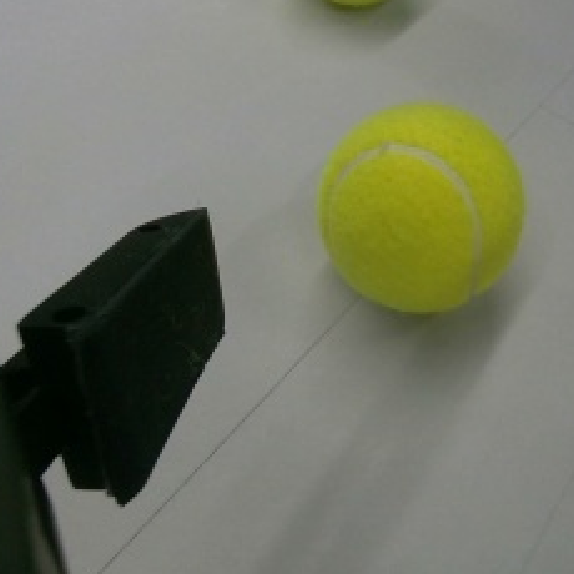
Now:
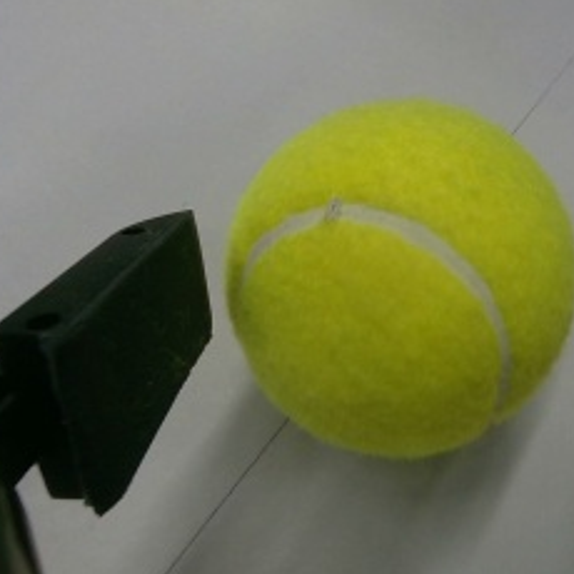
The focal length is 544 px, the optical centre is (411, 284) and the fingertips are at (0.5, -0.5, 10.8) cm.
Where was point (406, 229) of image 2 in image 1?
[424, 155]
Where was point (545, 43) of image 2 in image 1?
[522, 92]
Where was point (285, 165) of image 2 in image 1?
[355, 133]
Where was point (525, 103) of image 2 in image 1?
[506, 131]
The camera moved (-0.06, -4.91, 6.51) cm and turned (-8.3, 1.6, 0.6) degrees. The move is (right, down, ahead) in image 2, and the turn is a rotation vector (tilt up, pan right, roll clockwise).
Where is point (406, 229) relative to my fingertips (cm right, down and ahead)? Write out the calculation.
Match in image 1: (424, 155)
Lens distortion: small
Without the rotation = (424, 155) rotated by (8.3, -1.6, -0.6) degrees = (407, 68)
Disparity in y = 68 - 229 = -161 px
Pixels from centre = 68 - 284 = -216 px
Depth = (focal length * move down - pixels from centre * move ahead) / disparity = (544 * (-4.91) - (-216) * 6.51) / (-161) = (-2671.04 - (-1406.16)) / (-161) = -1264.88 / (-161) = 7.9 cm
Right of the camera = (x - centre x) * depth / focal length = (406 - 411) * 7.9 / 544 = -0.1 cm
Down from the camera = (y - centre y) * depth / focal length = (229 - 284) * 7.9 / 544 = -0.8 cm
From the fingertips = (right, down, depth) - fingertips = (-0.1, -0.8, 7.9) - (0.5, -0.5, 10.8) = (-0.6, -0.3, -2.9) cm
Between the fingers? maybe
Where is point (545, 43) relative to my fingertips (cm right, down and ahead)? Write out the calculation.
Match in image 1: (522, 92)
Lens distortion: small
Without the rotation = (522, 92) rotated by (8.3, -1.6, -0.6) degrees = (510, -2)
Disparity in y = -2 - 43 = -45 px
Pixels from centre = -2 - 284 = -286 px
Depth = (focal length * move down - pixels from centre * move ahead) / disparity = (544 * (-4.91) - (-286) * 6.51) / (-45) = (-2671.04 - (-1861.86)) / (-45) = -809.18 / (-45) = 18.0 cm
Right of the camera = (x - centre x) * depth / focal length = (545 - 411) * 18.0 / 544 = 4.4 cm
Down from the camera = (y - centre y) * depth / focal length = (43 - 284) * 18.0 / 544 = -8.0 cm
From the fingertips = (right, down, depth) - fingertips = (4.4, -8.0, 18.0) - (0.5, -0.5, 10.8) = (3.9, -7.5, 7.2) cm
Between the fingers? no
